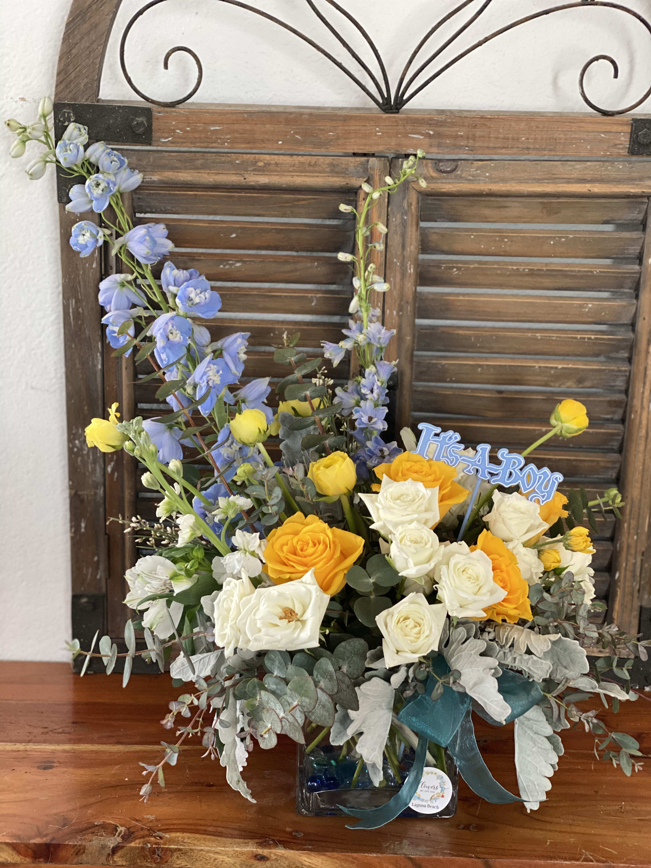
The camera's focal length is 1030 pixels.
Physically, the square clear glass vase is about 12.9 centimeters in length.
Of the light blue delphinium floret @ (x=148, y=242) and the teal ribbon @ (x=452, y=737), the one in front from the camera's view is the teal ribbon.
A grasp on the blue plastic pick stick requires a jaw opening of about 0.4 centimeters.
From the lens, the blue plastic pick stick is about 81.1 centimeters away.
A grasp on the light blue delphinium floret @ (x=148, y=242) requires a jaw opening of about 4.8 centimeters.
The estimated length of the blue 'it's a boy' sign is 11.2 centimeters.
